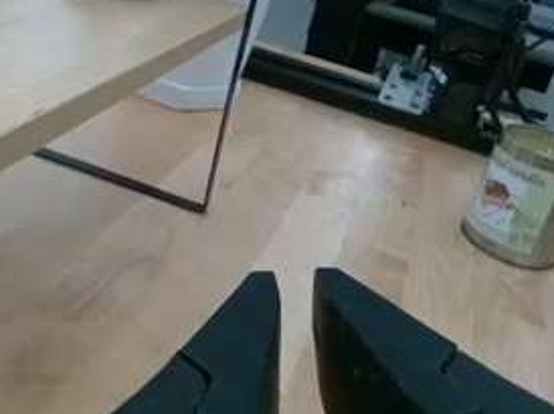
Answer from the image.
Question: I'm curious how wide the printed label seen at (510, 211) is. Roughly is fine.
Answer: 0.05m

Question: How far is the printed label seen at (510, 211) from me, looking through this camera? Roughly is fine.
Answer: 0.48m

